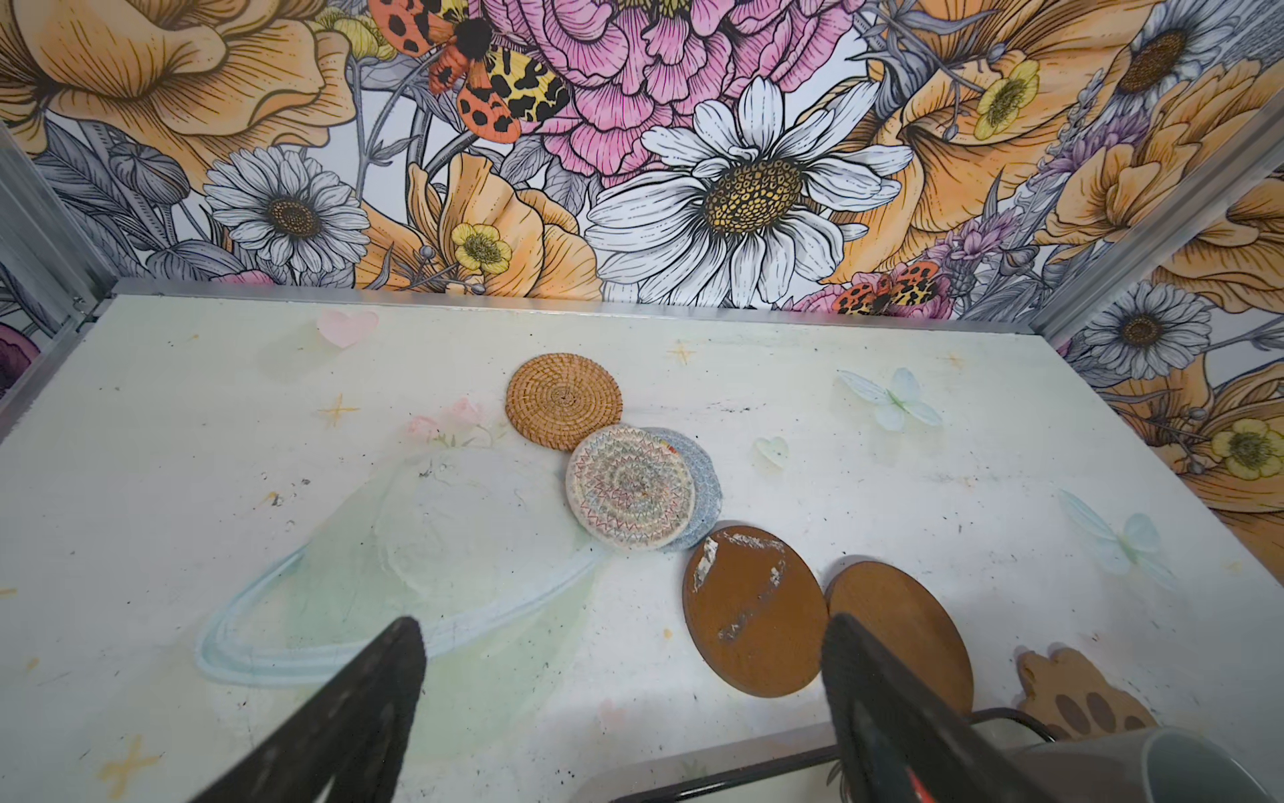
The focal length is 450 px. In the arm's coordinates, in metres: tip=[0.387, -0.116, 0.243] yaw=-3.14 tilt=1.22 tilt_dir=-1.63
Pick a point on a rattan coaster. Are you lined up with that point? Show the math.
Rattan coaster: pixel (630, 489)
Spot straight below the gripper: (547, 767)
Gap right in the image ≈ 0.047 m
Gap up in the image ≈ 0.166 m
Image right, in the arm's axes = (cos(yaw), sin(yaw)) = (cos(-3.14), sin(-3.14)) = (-1.000, -0.002)
Image up, in the arm's axes = (-sin(yaw), cos(yaw)) = (0.002, -1.000)
Move = gap right × image right + gap up × image up = 0.047 × (-1.000, -0.002) + 0.166 × (0.002, -1.000) = (-0.047, -0.166) m
Target = tip + move = (0.387, -0.116) + (-0.047, -0.166) = (0.340, -0.282) m
Length of the move = √((-0.047)² + (-0.166)²) = 0.173 m
Lined up (within 0.02 m)? 0.173 ≥ 0.02, so no
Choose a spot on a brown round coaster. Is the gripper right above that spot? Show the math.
Brown round coaster: pixel (751, 589)
Spot straight below the gripper: (547, 767)
Gap right in the image ≈ 0.139 m
Gap up in the image ≈ 0.098 m
Image right, in the arm's axes = (cos(yaw), sin(yaw)) = (cos(-3.14), sin(-3.14)) = (-1.000, -0.002)
Image up, in the arm's axes = (-sin(yaw), cos(yaw)) = (0.002, -1.000)
Move = gap right × image right + gap up × image up = 0.139 × (-1.000, -0.002) + 0.098 × (0.002, -1.000) = (-0.139, -0.098) m
Target = tip + move = (0.387, -0.116) + (-0.139, -0.098) = (0.248, -0.214) m
Length of the move = √((-0.139)² + (-0.098)²) = 0.170 m
Lined up (within 0.02 m)? 0.170 ≥ 0.02, so no
